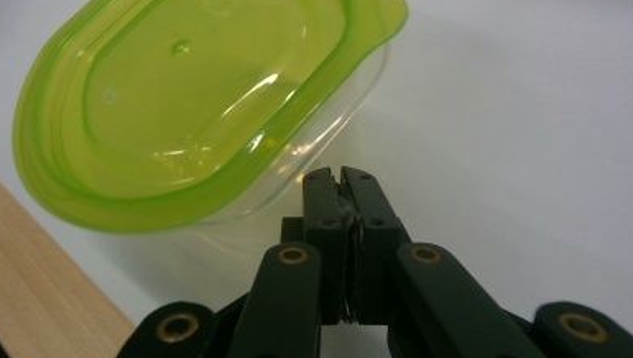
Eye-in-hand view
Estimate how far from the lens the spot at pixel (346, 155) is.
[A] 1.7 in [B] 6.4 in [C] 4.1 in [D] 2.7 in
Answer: B
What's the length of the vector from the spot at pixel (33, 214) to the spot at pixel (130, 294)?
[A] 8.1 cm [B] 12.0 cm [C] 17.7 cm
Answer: A
